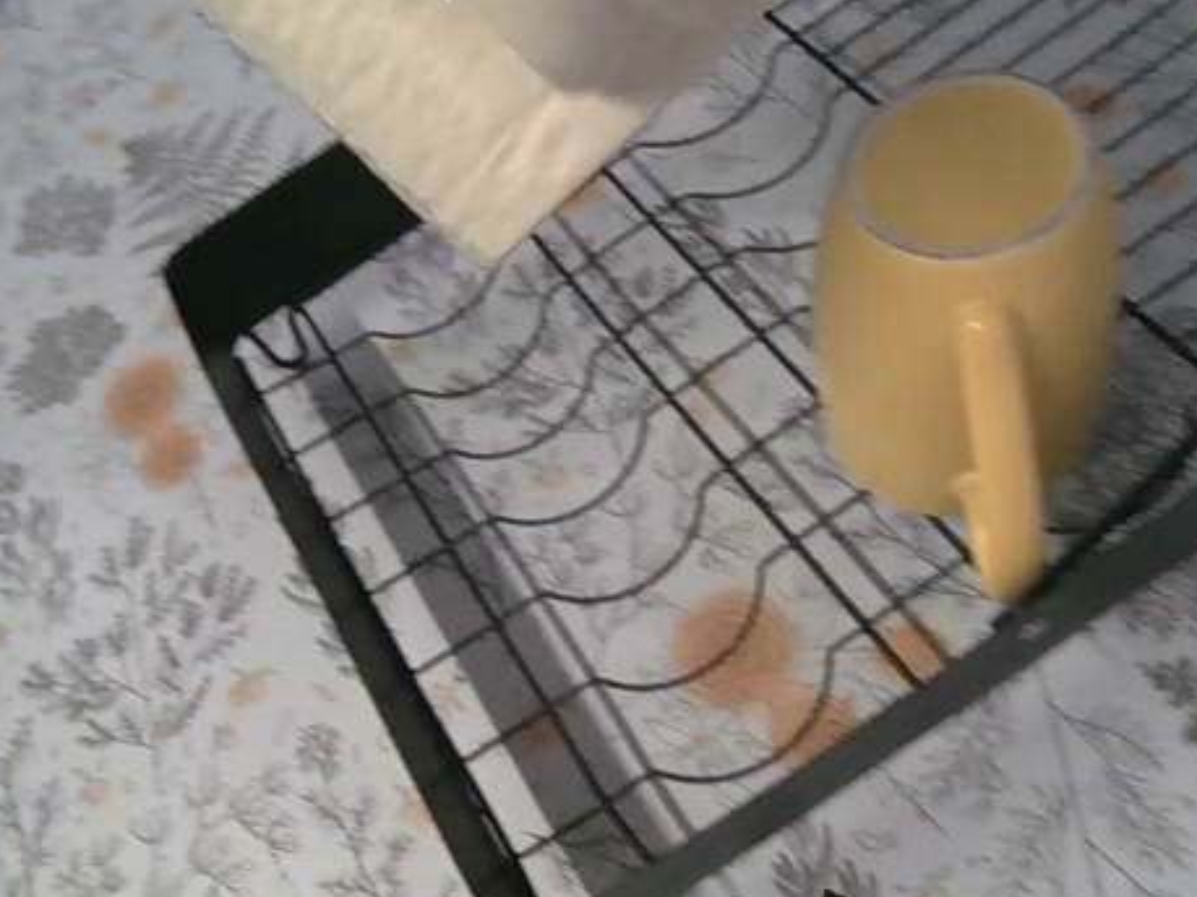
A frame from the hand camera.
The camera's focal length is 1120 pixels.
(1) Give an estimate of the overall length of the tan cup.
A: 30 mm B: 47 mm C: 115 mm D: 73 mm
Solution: C
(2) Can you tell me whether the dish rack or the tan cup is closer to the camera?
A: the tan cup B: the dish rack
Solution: A
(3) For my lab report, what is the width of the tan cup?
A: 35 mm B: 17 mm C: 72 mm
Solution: C
